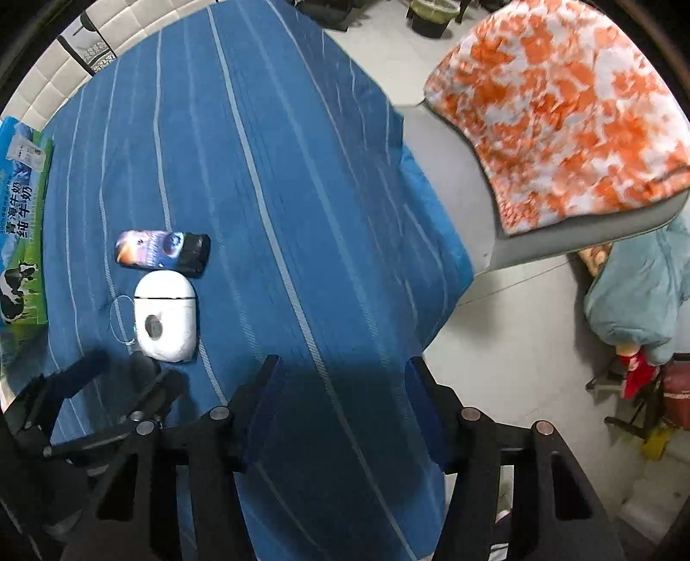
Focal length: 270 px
- Give the depth of the spot at (310, 393) relative to the camera.
- ~6.1 in.
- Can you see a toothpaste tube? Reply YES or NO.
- NO.
- Out of the spot at (414, 431) and the case @ (166, 319), which one is the farther away? Write 'N/A' for anything that's not in the picture.
- The spot at (414, 431).
